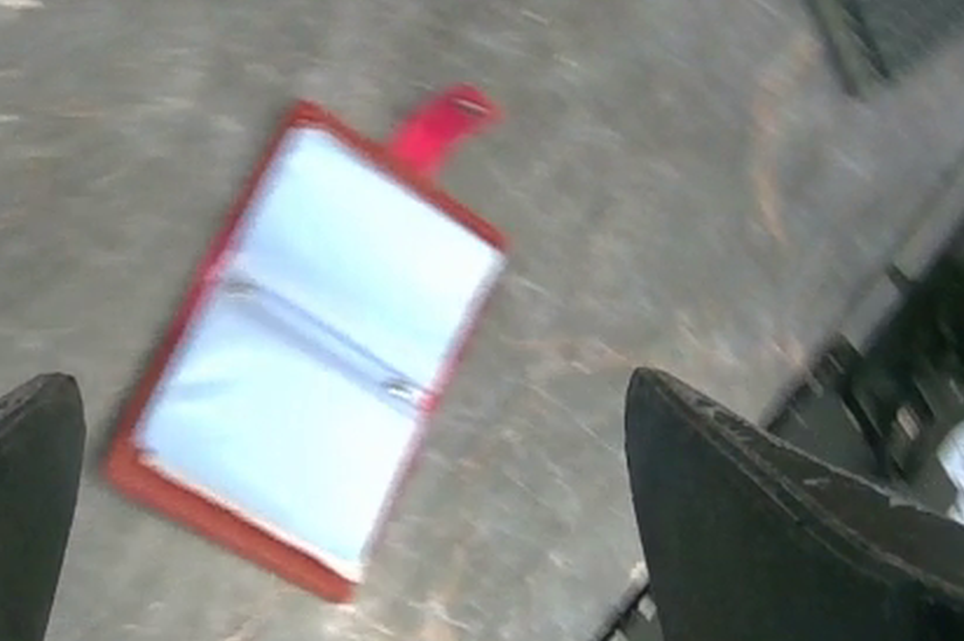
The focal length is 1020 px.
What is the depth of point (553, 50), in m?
0.45
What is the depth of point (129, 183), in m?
0.35
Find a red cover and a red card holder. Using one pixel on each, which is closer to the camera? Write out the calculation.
Red cover: at (459, 113), depth ≈ 42.0 cm
Red card holder: at (286, 394), depth ≈ 35.9 cm
Compare the depths: 35.9 < 42.0
Answer: red card holder
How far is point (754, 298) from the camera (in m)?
0.49
